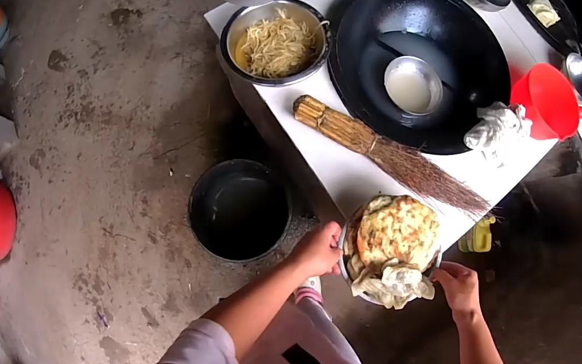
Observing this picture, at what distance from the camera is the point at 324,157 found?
1.958ft

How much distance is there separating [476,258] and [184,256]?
50.98 inches

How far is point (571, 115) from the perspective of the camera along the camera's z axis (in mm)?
540

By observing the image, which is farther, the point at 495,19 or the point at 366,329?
the point at 366,329

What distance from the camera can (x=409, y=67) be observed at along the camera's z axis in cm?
66.2

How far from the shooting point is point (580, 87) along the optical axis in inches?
23.53

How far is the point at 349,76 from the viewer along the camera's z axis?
0.616 metres

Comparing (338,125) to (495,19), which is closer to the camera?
(338,125)

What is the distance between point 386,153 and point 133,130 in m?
1.167

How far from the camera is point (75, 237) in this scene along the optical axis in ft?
4.057

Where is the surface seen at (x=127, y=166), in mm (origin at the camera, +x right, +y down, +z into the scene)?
(-708, -76, 1298)

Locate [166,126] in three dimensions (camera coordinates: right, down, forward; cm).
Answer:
(-53.0, -23.9, 132.5)

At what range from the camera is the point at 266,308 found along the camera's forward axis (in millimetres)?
376

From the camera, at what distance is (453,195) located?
0.560m

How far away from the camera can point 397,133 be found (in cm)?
72.5

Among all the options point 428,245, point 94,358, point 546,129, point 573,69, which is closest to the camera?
point 428,245

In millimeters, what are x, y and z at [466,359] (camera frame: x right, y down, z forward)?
(252, 258, 381)

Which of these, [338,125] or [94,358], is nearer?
[338,125]

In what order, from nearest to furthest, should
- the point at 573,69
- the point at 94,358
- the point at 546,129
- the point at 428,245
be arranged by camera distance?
the point at 428,245
the point at 546,129
the point at 573,69
the point at 94,358

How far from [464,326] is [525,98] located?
47.2cm

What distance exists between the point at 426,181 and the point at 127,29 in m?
1.524

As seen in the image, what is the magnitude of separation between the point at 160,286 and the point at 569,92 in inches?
59.01

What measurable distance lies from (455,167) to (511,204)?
3.235 feet
